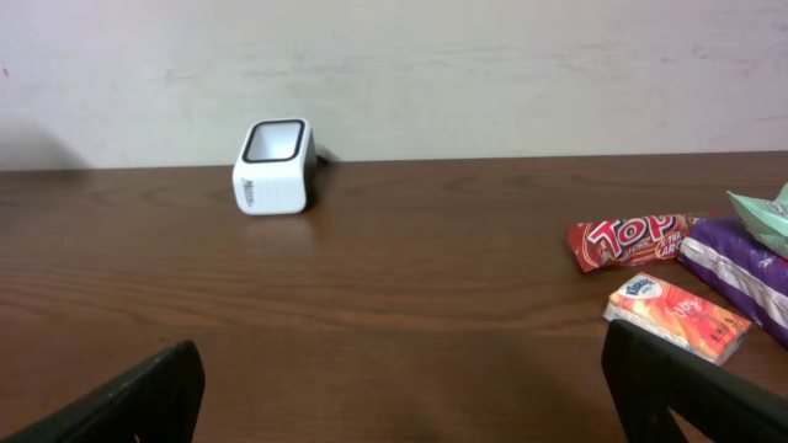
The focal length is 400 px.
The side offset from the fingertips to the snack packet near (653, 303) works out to 18.8 centimeters right.
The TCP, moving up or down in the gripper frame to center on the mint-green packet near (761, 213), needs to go 4.0 centimeters down.
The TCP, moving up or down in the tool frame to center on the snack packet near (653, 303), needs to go 10.2 centimeters down.
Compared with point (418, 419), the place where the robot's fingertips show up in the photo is higher.
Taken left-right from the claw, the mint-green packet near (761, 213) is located 26.0 centimeters right.
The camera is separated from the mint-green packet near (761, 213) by 27.8 centimeters.
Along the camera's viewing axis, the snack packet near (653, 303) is 28.6 centimeters out.
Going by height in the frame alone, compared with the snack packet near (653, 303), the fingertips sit lower.
